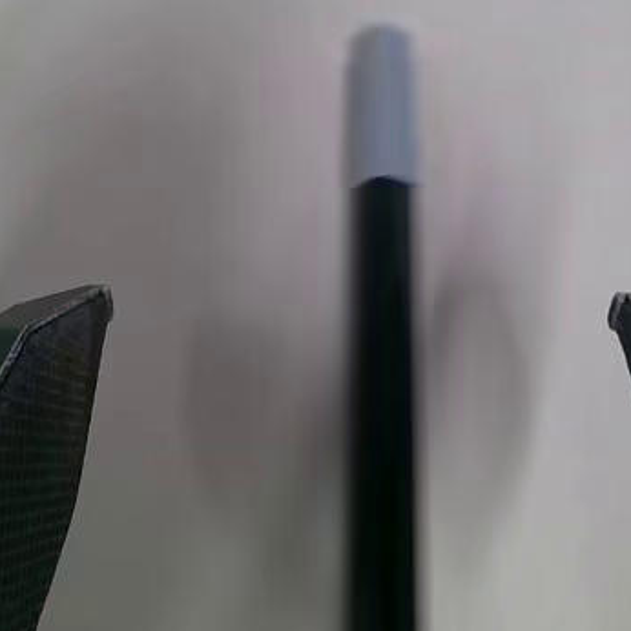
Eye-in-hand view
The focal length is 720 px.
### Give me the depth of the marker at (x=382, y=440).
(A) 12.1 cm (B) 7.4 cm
(A) 12.1 cm

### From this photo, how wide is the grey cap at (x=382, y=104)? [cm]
1.5 cm

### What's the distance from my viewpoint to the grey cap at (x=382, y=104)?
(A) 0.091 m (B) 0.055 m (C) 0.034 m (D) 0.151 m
(D) 0.151 m

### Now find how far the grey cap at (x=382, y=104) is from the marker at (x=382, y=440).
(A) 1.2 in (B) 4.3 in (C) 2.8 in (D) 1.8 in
(C) 2.8 in

